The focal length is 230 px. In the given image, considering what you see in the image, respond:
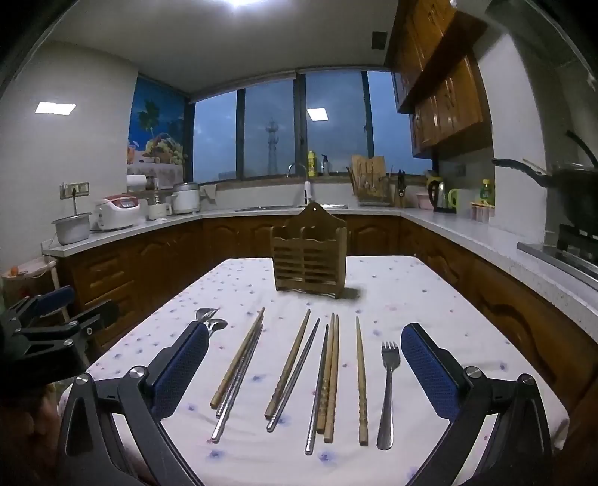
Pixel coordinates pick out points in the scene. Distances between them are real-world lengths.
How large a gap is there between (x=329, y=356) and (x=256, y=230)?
1360 mm

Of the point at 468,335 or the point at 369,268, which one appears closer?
the point at 468,335

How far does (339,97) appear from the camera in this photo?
72.70 inches

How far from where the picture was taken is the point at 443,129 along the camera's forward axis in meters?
1.04

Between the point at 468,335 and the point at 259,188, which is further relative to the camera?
the point at 259,188

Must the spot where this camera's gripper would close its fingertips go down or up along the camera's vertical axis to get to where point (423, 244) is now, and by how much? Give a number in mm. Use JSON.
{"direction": "up", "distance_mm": 85}

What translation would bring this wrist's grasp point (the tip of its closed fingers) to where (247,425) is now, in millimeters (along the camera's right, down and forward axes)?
(-54, 127, 45)

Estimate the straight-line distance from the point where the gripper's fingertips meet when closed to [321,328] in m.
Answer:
0.23

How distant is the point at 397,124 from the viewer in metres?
1.80

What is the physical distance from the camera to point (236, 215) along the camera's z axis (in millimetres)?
1553

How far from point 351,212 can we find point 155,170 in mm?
1863

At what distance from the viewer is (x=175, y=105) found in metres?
1.85

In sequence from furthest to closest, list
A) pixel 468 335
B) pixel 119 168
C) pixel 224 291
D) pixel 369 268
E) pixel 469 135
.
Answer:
1. pixel 119 168
2. pixel 469 135
3. pixel 369 268
4. pixel 224 291
5. pixel 468 335

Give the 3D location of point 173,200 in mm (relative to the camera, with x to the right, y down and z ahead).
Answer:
(-1149, -496, 1779)

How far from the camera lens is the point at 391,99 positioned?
173.7cm

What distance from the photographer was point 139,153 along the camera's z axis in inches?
60.56

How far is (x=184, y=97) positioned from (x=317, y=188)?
1962 mm

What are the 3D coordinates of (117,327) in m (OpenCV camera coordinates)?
(-0.955, 0.367, 0.856)

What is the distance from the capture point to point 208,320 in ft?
1.21

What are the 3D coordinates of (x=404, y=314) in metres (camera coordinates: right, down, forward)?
(0.178, 0.101, 0.365)

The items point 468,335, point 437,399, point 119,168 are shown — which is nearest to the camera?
point 437,399

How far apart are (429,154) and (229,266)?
1780 mm

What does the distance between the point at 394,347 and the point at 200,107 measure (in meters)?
2.91

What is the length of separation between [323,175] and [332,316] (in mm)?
1772

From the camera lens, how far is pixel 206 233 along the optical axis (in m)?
1.64

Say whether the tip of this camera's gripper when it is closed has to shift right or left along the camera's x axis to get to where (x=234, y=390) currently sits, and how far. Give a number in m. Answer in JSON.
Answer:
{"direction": "left", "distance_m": 0.077}

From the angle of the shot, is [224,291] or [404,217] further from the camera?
[404,217]
